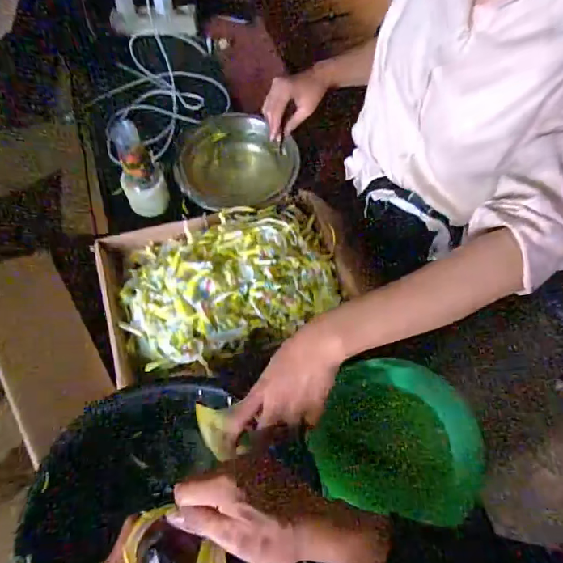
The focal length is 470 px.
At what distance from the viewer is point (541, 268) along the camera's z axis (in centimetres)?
41.7

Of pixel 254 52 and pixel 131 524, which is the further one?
pixel 254 52

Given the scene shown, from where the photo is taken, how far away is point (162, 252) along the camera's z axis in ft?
2.412

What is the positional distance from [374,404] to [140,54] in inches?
37.87

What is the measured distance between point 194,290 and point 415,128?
0.363m

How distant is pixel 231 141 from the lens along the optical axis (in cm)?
92.2

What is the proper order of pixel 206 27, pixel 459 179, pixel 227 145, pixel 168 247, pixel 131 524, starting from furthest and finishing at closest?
pixel 206 27
pixel 227 145
pixel 168 247
pixel 459 179
pixel 131 524

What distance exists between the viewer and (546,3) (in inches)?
18.12

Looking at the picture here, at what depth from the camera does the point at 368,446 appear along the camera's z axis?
39.5 cm

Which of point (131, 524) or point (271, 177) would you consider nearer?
point (131, 524)

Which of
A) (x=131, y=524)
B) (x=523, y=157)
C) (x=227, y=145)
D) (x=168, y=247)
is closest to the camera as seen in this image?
(x=131, y=524)

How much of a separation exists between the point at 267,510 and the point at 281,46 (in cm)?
104.9

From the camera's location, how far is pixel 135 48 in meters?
1.035

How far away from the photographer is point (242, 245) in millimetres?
678

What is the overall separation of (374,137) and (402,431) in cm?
43.8

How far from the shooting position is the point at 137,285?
688mm

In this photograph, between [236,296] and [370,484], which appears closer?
[370,484]

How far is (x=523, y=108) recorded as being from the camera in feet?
1.638

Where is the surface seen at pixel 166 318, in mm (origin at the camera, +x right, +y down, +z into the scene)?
(-158, 50, 646)

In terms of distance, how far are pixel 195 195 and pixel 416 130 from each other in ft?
1.460

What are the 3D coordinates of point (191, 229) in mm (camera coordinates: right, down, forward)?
(-138, -80, 723)

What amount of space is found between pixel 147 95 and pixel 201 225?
19.15 inches

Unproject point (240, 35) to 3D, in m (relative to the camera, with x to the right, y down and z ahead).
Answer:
(-0.099, -0.597, 1.143)
